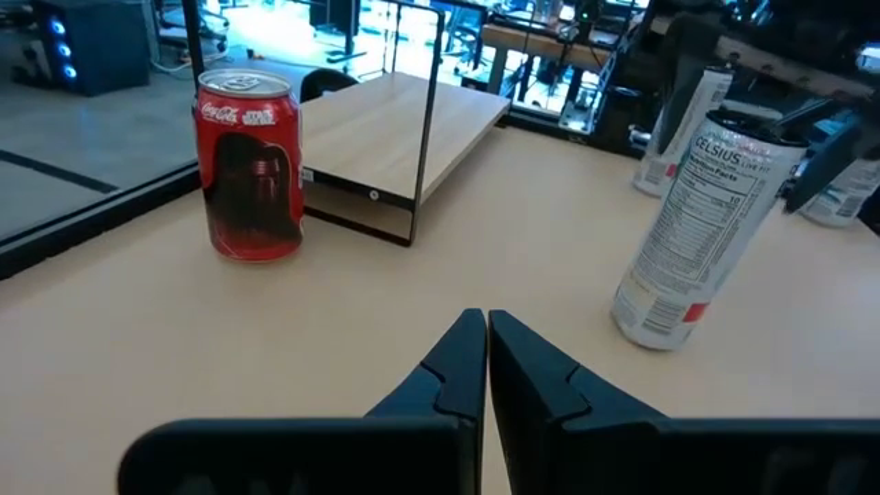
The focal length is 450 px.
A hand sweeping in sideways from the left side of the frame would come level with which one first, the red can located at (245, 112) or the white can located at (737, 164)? the red can
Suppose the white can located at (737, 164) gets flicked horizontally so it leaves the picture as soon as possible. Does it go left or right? right
